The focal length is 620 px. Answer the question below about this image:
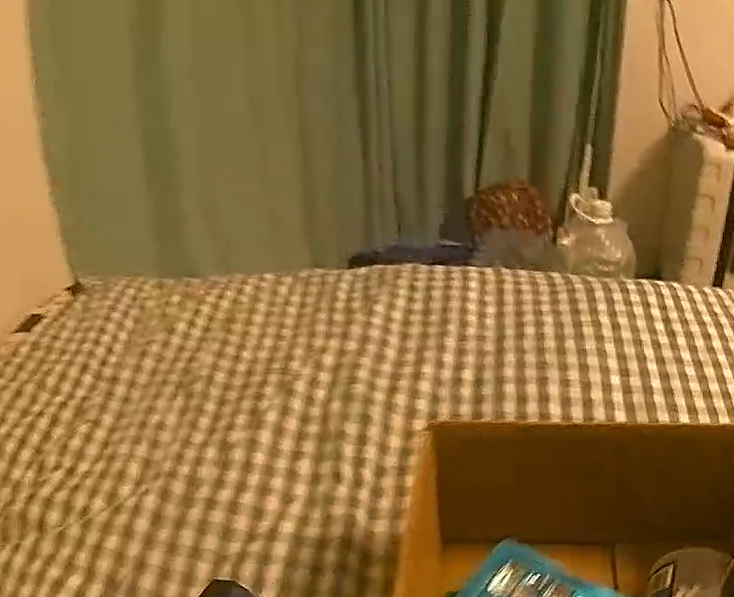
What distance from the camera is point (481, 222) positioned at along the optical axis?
2.222 meters

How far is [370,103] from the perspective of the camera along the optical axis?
218.0 cm

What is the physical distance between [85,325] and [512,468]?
1.736 ft

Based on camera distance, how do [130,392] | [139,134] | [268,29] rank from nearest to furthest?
1. [130,392]
2. [139,134]
3. [268,29]

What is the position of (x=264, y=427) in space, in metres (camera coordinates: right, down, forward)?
(-0.087, 0.103, 0.498)

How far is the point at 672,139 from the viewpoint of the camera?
1.944 metres

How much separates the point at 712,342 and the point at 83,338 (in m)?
0.662

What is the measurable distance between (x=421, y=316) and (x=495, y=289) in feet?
0.298

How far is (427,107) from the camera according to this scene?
2214mm

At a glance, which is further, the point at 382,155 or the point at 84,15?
the point at 382,155

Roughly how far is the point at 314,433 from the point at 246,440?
0.185 ft

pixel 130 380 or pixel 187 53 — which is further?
pixel 187 53

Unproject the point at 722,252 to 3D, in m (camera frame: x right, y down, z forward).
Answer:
(1.082, -0.181, 1.682)

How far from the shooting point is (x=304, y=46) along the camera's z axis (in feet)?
5.502

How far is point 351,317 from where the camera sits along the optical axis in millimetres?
627

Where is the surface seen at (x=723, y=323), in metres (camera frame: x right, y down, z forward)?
(0.354, 0.016, 0.544)

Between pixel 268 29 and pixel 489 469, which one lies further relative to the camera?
pixel 268 29

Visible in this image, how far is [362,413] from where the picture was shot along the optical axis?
496mm

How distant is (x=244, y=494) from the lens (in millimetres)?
441

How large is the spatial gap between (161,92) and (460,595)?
1.029 m

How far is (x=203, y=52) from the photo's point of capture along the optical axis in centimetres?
116.1

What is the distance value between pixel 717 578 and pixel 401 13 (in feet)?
7.117

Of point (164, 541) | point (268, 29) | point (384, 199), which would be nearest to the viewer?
point (164, 541)
